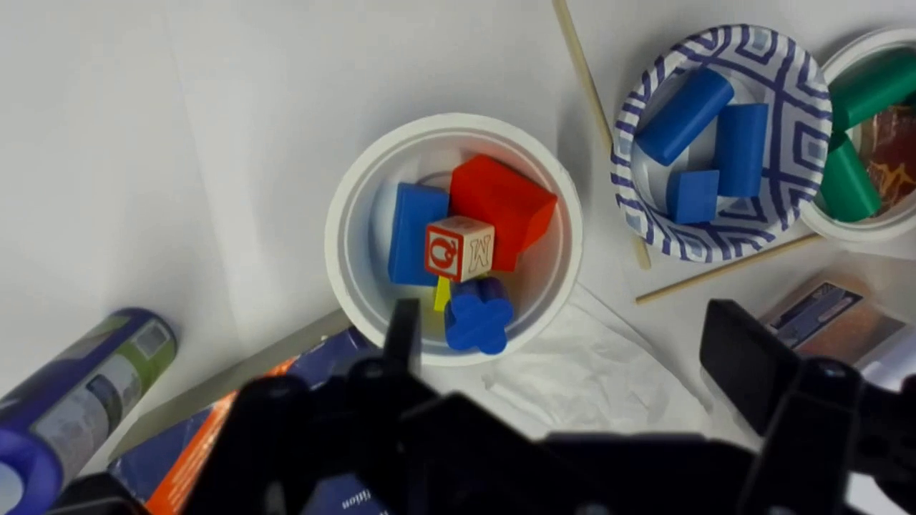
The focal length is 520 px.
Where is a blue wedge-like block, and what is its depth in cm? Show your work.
Pixel: (416, 234)
Endpoints: (412, 285), (424, 185)
Span in pixels = √((424 - 412)² + (285 - 185)²) = 101 px
Real span ≈ 6.6 cm
Depth = focal length × real span / span in pixels = 520 × 6.6 / 101 = 34.0 cm
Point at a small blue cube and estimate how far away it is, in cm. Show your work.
Pixel: (694, 196)
Endpoints: (693, 171), (693, 222)
Span in pixels = 222 - 171 = 51 px
Real span ≈ 3.7 cm
Depth = focal length × real span / span in pixels = 520 × 3.7 / 51 = 37.7 cm
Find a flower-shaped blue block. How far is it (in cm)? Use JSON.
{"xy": [479, 315], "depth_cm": 30.9}
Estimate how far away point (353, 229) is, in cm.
33.3
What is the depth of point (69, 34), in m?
0.32
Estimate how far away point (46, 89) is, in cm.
32.5
